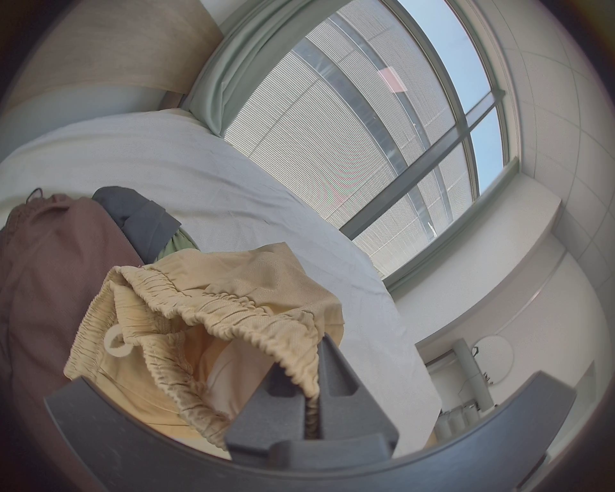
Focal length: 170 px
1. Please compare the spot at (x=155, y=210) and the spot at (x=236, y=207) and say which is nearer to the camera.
spot at (x=155, y=210)
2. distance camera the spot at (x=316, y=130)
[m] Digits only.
0.981
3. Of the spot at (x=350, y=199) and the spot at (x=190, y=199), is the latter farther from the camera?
No.
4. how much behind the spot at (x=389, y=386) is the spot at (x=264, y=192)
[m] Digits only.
0.309
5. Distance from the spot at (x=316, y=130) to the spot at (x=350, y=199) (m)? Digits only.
0.646
